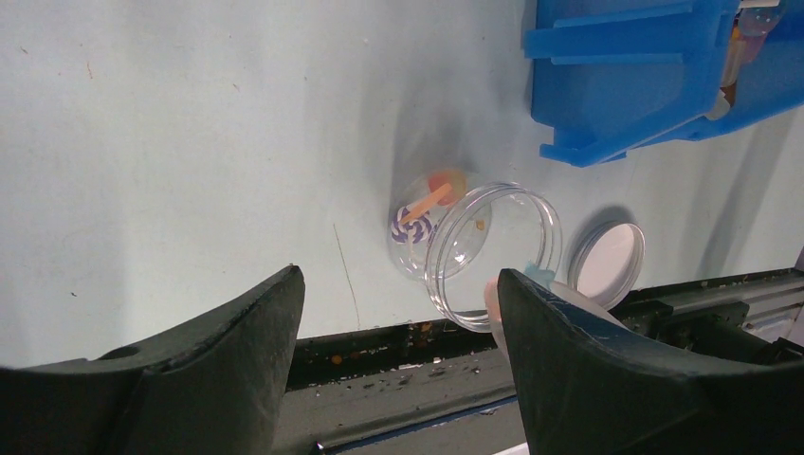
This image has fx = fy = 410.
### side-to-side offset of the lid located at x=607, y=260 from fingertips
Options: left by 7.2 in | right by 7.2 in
right by 7.2 in

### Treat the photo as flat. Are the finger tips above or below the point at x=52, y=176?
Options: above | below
below

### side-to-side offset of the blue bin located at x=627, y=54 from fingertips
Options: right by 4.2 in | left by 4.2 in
right by 4.2 in

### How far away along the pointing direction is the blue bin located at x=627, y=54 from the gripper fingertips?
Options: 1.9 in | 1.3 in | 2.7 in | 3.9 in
3.9 in

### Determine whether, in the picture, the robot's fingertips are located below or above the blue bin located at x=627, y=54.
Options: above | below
below

